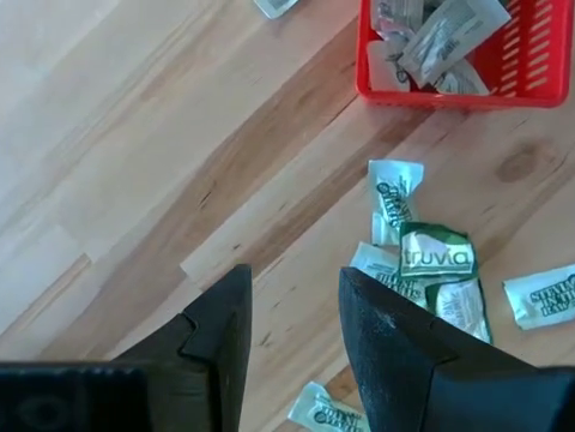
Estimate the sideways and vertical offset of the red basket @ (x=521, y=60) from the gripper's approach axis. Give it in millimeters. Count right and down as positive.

+152, -67

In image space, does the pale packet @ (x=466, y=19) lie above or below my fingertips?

above

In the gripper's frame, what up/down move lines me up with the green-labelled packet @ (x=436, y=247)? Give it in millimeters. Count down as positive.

+51

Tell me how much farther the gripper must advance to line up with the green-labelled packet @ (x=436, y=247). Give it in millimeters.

143

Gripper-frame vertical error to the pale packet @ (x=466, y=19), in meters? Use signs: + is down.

-0.090

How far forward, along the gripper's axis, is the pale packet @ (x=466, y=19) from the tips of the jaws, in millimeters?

164

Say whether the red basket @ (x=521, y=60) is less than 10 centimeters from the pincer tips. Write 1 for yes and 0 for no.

0

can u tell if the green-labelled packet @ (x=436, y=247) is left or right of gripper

right

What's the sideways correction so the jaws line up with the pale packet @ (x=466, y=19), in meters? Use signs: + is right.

+0.111

